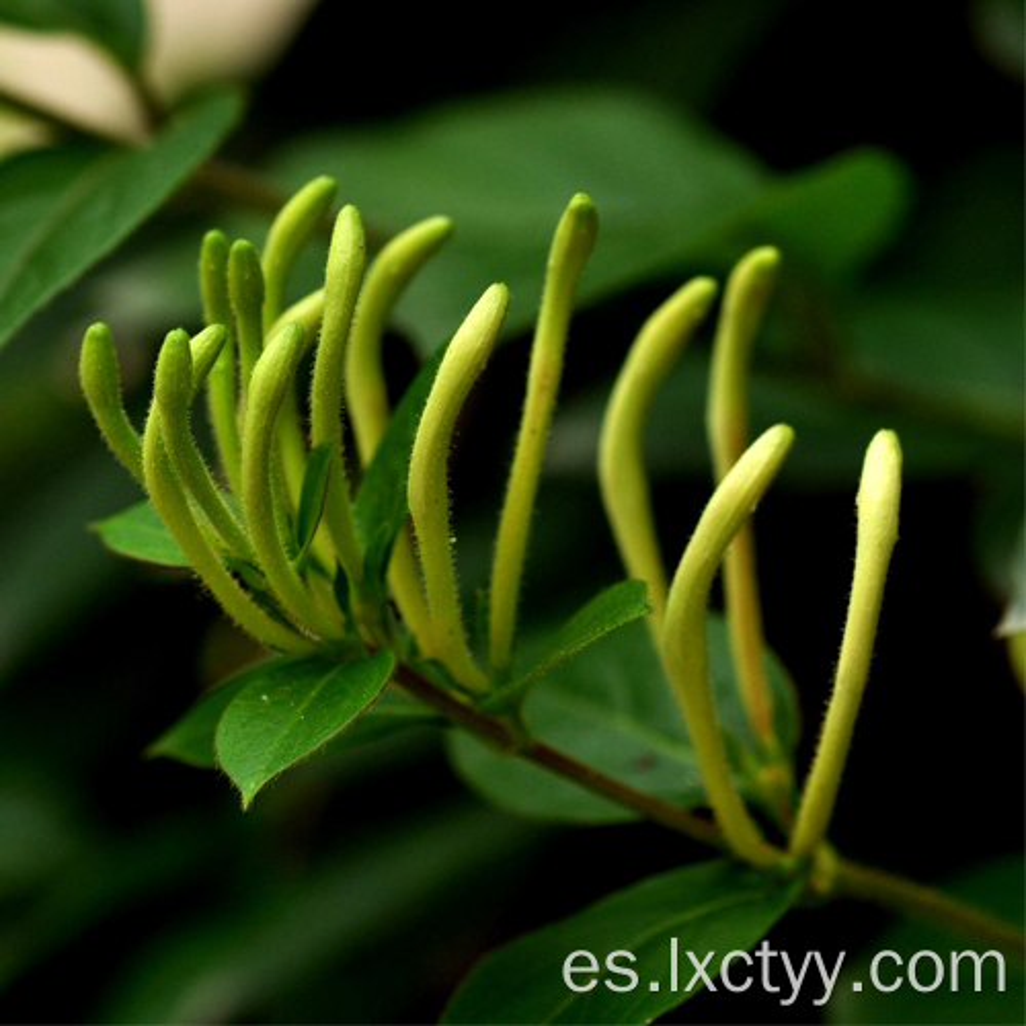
Can you estimate how long the cluster of flower buds at (321,536) is (centimeters)?
4.9cm.
Which is closer to the camera if you compare the small green leaflet at (616,731) and the cluster of flower buds at (321,536)?
The cluster of flower buds.
What's the distance from my viewpoint to the honeysuckle flower bud at (723,456) (centimeters)?
14.0cm.
Any idea how wide the small green leaflet at (616,731) is (centimeters)?
1.2cm.
